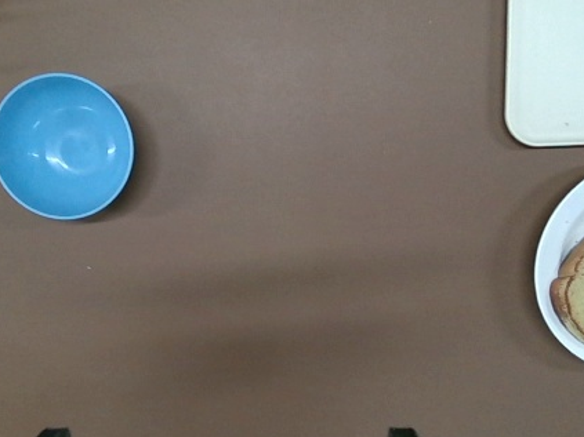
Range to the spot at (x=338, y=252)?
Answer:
around 56.0 centimetres
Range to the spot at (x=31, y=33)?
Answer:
around 52.5 centimetres
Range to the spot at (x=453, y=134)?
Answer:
around 55.2 centimetres
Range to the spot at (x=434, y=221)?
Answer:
around 56.0 centimetres
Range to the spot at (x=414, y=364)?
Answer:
around 57.5 centimetres
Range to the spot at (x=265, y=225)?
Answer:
around 55.4 centimetres
